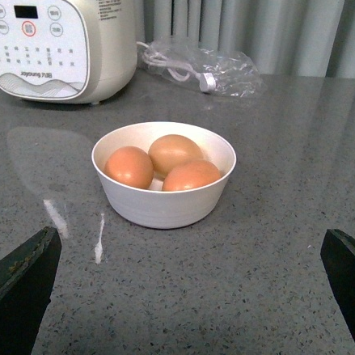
For the fingertips to be even with the white bowl located at <167, 201>, the arm must advance 10 centimeters.
